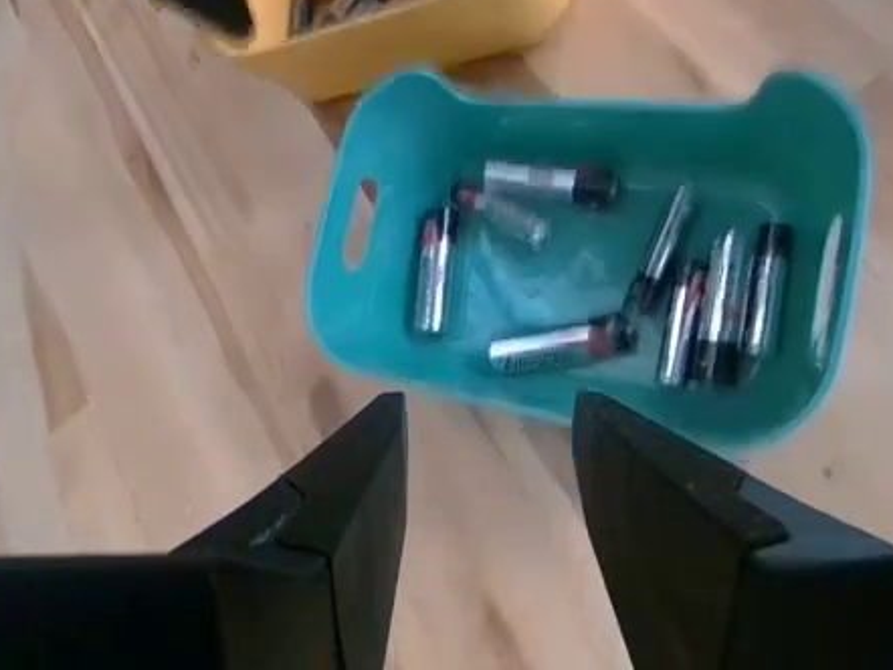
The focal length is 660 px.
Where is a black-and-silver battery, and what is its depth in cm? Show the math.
Pixel: (584, 344)
Edge pixels: (489, 364), (635, 331)
Size in the image = √((635 − 489)² + (364 − 331)²) = 150 px
Physical size ≈ 5.3 cm
Depth = focal length × physical size ÷ size in the image = 660 × 5.3 ÷ 150 = 23.3 cm
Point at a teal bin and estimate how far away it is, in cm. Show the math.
Pixel: (770, 156)
Edge pixels: (557, 420), (616, 100)
Size in the image = √((616 − 557)² + (420 − 100)²) = 325 px
Physical size ≈ 10.9 cm
Depth = focal length × physical size ÷ size in the image = 660 × 10.9 ÷ 325 = 22.1 cm
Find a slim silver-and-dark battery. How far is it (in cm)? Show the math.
Pixel: (720, 309)
Edge pixels: (716, 384), (722, 237)
Size in the image = √((722 − 716)² + (384 − 237)²) = 147 px
Physical size ≈ 4.9 cm
Depth = focal length × physical size ÷ size in the image = 660 × 4.9 ÷ 147 = 22.0 cm
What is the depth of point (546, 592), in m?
0.228
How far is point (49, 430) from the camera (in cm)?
34.5
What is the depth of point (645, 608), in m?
0.079
